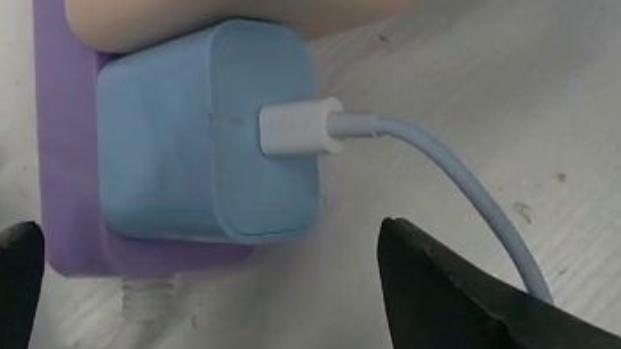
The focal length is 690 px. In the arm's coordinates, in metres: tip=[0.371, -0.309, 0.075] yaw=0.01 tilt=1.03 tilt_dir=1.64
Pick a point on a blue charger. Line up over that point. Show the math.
Blue charger: at (187, 174)
Spot straight below the gripper: (212, 233)
Offset right in the picture ≈ -0.003 m
Offset up in the picture ≈ 0.010 m
Picture right, in the arm's axes = (cos(yaw), sin(yaw)) = (cos(0.01), sin(0.01)) = (1.000, 0.010)
Picture up, in the arm's axes = (-sin(yaw), cos(yaw)) = (-0.010, 1.000)
Move = offset right * picture right + offset up * picture up = -0.003 * (1.000, 0.010) + 0.010 * (-0.010, 1.000) = (-0.003, 0.010) m
New position = tip + move = (0.371, -0.309) + (-0.003, 0.010) = (0.368, -0.299) m
Distance to move = sqrt((-0.003)^2 + 0.010^2) = 0.010 m
Lined up to begin with (within 0.02 m)? 0.010 < 0.02, so yes
